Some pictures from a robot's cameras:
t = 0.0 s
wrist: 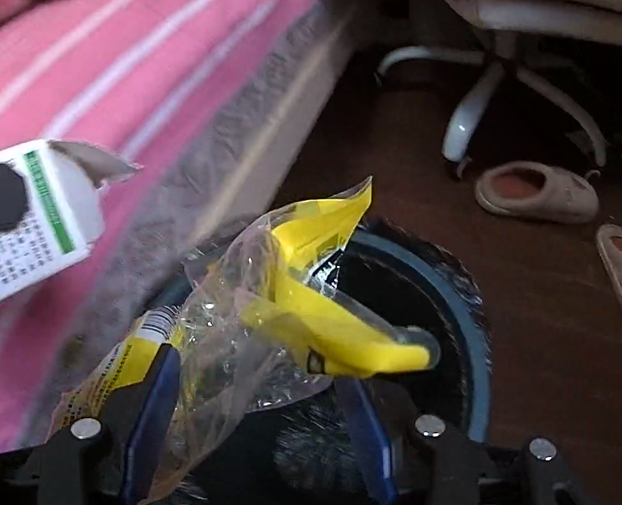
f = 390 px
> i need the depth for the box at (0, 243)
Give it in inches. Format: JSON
{"answer_in": 3.4}
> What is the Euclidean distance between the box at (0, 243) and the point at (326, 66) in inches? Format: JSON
{"answer_in": 25.9}
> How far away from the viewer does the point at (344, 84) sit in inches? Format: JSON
{"answer_in": 38.3}
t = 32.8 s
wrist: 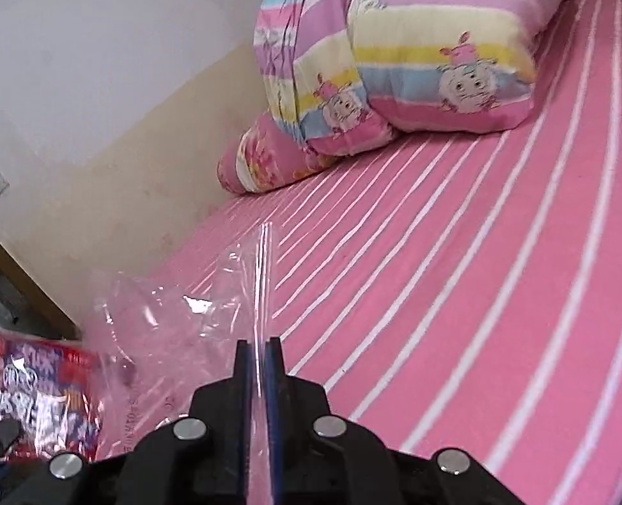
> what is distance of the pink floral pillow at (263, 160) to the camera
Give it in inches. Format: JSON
{"answer_in": 43.8}
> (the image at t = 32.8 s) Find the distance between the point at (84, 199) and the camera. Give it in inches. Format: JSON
{"answer_in": 61.0}
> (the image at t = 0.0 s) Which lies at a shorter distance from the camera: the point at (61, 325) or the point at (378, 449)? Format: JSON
{"answer": "point at (378, 449)"}
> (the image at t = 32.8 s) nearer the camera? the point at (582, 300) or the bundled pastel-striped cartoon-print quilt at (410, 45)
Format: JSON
{"answer": "point at (582, 300)"}
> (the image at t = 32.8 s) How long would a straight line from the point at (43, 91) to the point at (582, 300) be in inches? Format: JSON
{"answer_in": 79.3}
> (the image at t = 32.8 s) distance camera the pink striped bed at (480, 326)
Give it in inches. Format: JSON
{"answer_in": 12.5}
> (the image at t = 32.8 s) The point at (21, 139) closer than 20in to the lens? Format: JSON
{"answer": false}
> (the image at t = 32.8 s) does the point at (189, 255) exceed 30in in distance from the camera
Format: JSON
{"answer": true}
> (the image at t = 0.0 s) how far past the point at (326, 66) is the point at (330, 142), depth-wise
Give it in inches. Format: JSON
{"answer_in": 7.8}
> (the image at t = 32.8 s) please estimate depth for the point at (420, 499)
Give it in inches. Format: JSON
{"answer_in": 2.7}
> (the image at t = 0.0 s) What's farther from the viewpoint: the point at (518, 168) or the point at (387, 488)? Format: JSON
{"answer": "point at (518, 168)"}
